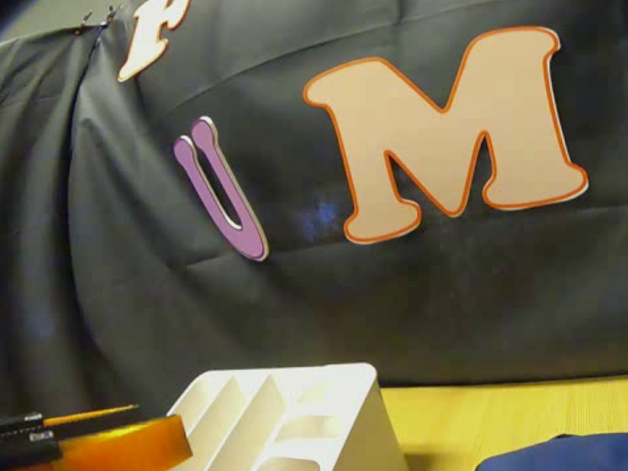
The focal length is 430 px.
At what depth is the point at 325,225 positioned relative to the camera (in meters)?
0.64

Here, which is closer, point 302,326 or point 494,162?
point 494,162

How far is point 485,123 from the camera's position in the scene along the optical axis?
48.3 centimetres

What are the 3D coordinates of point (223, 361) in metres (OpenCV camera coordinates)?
(-0.214, 0.283, 0.876)

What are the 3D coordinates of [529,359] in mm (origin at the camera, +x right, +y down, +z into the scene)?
(320, 211, 542)

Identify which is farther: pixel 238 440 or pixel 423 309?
pixel 423 309

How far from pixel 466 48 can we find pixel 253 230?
448mm

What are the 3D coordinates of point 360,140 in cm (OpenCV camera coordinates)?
(5.2, -14.4, 55.8)

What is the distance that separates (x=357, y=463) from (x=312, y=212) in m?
0.41

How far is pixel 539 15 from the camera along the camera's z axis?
1.405 ft

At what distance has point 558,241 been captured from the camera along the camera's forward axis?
47.5 centimetres

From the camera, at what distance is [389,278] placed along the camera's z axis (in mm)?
616

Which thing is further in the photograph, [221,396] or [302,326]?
[302,326]

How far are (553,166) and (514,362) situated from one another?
34.5 centimetres

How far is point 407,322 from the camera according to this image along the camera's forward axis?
62.9cm

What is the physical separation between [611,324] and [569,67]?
0.41m

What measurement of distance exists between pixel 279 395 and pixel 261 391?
3.0 cm

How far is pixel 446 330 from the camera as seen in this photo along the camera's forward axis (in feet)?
1.97

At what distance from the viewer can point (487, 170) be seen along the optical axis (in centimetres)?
49.6

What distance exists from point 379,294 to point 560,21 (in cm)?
51.2

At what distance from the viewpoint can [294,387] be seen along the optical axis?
19.31 inches
